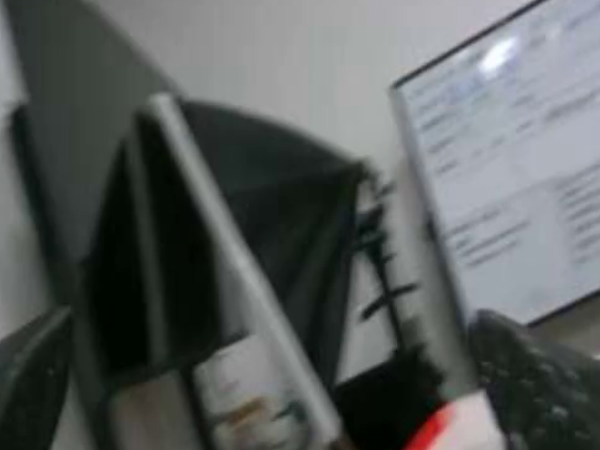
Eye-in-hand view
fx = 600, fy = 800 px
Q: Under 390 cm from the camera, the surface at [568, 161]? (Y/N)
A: Y
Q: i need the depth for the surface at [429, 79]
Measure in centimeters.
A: Close to 250.3 cm.
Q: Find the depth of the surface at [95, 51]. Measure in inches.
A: 42.6 in.
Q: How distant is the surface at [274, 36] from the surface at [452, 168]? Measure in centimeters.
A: It's about 88.1 cm.
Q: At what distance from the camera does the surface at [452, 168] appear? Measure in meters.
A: Somewhere near 2.474 m.
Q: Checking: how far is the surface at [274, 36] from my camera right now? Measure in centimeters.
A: About 271.6 cm.
